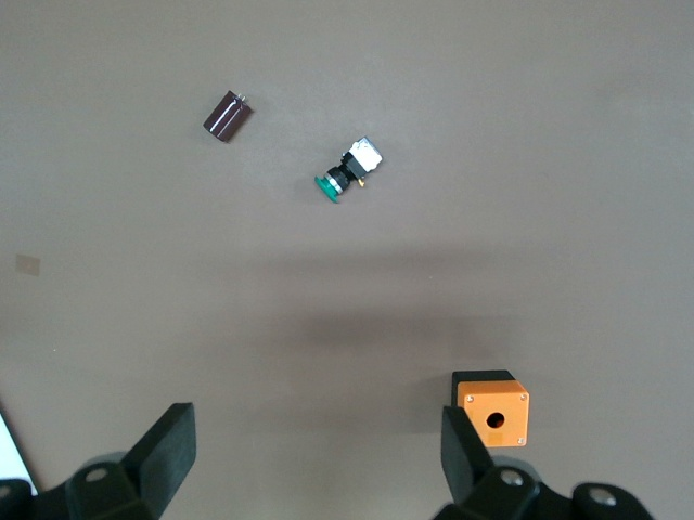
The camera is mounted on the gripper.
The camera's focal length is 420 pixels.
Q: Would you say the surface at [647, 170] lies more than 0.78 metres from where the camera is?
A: no
